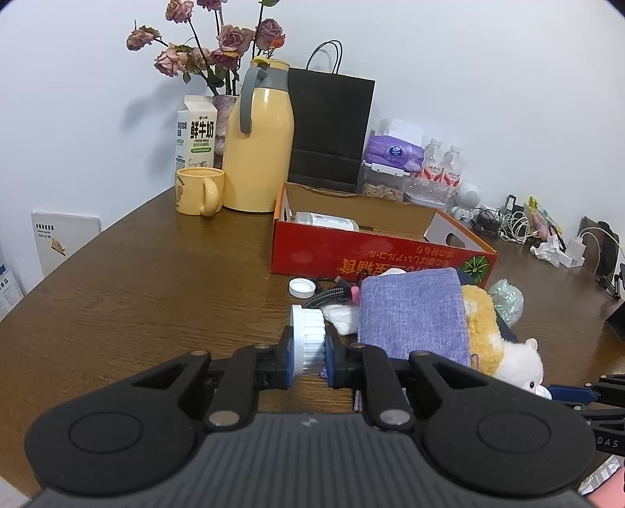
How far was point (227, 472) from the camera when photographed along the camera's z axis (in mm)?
41

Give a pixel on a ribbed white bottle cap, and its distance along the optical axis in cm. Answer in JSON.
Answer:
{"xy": [309, 336], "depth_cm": 12.4}

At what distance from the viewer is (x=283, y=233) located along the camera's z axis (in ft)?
1.114

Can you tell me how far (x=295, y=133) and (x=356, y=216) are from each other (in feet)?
0.845

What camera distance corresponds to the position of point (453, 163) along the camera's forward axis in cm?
74.5

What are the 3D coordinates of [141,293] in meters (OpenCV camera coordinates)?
(-0.187, 0.036, 0.283)

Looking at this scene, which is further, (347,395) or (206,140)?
(206,140)

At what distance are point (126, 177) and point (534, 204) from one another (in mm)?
1370

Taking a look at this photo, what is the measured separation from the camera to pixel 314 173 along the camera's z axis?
679 millimetres

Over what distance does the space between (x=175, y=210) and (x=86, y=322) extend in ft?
1.145

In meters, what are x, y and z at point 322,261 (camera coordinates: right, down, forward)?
(0.015, 0.000, 0.360)

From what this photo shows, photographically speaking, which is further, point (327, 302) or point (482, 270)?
point (482, 270)

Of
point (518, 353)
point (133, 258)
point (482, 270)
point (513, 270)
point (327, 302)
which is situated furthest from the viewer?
point (513, 270)

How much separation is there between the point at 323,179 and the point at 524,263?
1.805ft

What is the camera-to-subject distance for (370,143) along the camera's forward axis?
640 millimetres

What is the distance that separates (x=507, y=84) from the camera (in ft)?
2.118

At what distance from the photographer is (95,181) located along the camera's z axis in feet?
2.486

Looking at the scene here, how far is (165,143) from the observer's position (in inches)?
28.65
